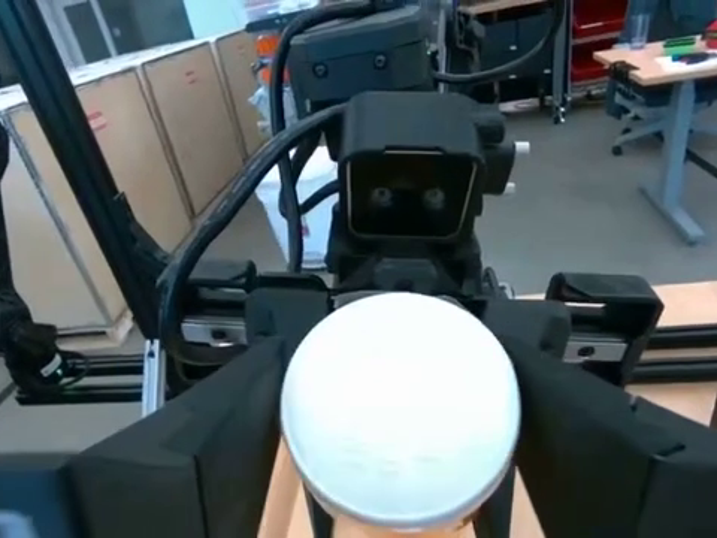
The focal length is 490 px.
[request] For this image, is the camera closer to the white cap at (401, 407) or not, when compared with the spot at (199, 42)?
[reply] Yes.
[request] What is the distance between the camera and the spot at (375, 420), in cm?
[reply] Somewhere near 8.5 cm.
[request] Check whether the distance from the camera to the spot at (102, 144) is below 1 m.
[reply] No.
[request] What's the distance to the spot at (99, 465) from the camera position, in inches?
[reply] About 1.5 in from the camera.
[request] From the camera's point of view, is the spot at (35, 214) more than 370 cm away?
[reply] No.
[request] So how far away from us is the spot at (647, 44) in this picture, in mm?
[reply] About 2334 mm from the camera.
